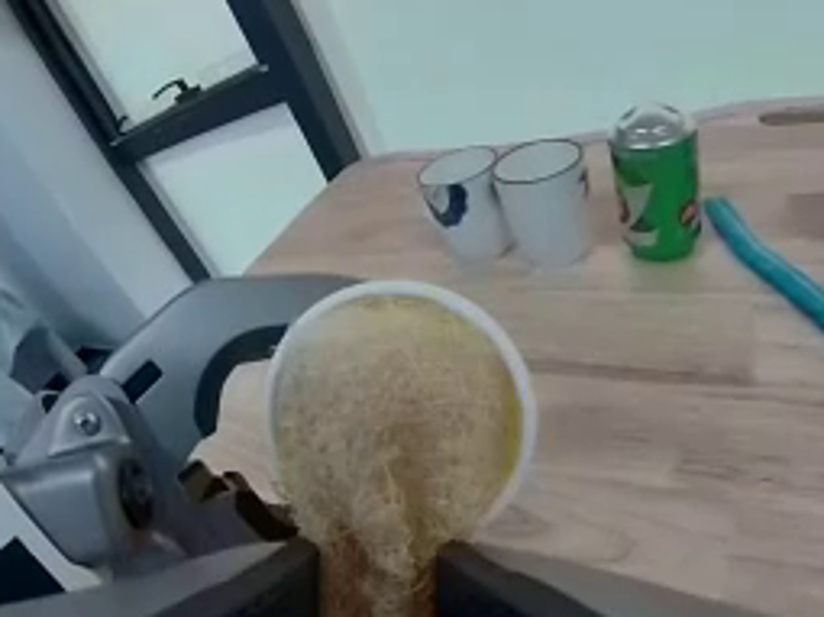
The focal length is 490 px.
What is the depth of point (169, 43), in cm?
120.0
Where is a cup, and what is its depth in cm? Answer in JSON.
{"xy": [541, 179], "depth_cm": 35.5}
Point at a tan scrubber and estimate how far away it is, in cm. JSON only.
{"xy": [395, 402], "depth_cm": 10.4}
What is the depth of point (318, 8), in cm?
97.6
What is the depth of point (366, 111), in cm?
111.2
